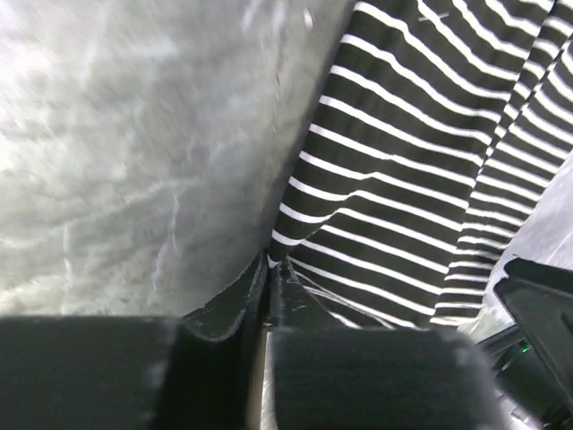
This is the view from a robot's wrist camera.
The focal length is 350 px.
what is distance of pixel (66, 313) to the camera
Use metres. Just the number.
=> 0.122
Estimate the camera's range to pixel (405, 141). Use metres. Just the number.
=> 0.149
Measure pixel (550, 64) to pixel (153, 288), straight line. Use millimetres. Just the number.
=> 207
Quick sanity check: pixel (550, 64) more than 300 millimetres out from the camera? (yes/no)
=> no
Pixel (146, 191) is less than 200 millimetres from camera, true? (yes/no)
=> yes
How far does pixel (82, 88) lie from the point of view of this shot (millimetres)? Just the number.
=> 91
